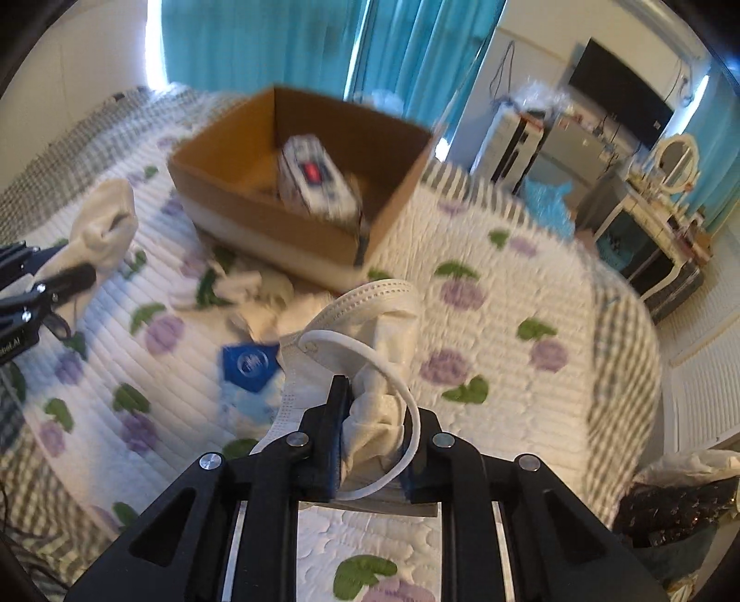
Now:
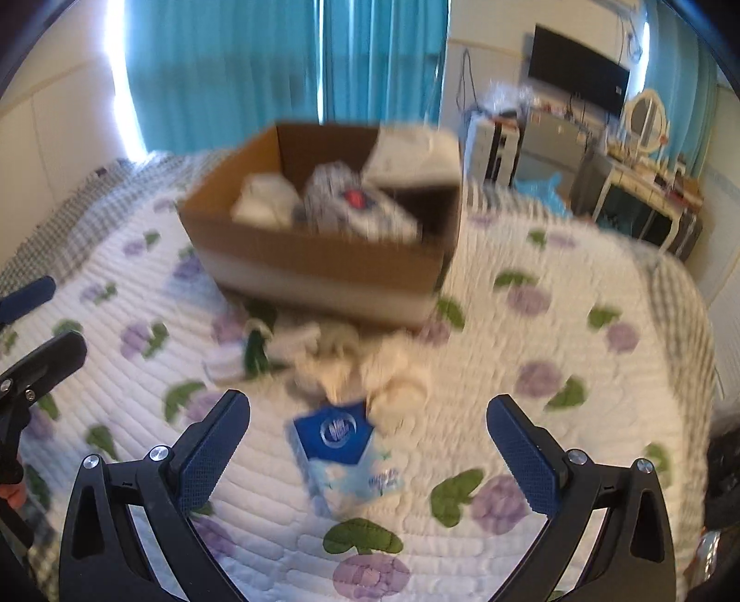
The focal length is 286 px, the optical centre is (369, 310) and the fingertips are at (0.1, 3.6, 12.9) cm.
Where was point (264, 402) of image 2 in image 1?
[205, 329]
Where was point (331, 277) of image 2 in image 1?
[274, 237]
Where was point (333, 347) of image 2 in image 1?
[268, 294]
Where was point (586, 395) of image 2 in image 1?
[487, 397]
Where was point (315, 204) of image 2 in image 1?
[281, 170]
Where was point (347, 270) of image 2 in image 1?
[285, 233]
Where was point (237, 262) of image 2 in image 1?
[206, 210]
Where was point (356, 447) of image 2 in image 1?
[262, 379]
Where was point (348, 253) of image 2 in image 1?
[285, 220]
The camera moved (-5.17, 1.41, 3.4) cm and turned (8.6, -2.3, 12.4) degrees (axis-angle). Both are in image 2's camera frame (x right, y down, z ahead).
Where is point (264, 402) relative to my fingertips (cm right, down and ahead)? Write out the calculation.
Match in image 1: (205, 329)
Lens distortion: too large to triangulate
Depth ≈ 20.2 cm
Right of the camera ≈ -8.0 cm
Down from the camera ≈ 7.1 cm
Offset = (right, down, depth) − fingertips = (-8.0, 7.1, 20.2) − (0.1, 3.6, 12.9) = (-8.1, 3.5, 7.3) cm
Between the fingers? no
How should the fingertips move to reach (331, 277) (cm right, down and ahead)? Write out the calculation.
Match in image 1: (274, 237)
Lens distortion: too large to triangulate
Depth ≈ 20.0 cm
Right of the camera = (x − centre x) × depth / focal length = (331 − 369) × 20.0 / 286 = -2.7 cm
Down from the camera = (y − centre y) × depth / focal length = (277 − 310) × 20.0 / 286 = -2.3 cm
Offset = (right, down, depth) − fingertips = (-2.7, -2.3, 20.0) − (0.1, 3.6, 12.9) = (-2.8, -5.9, 7.1) cm
Between the fingers? no
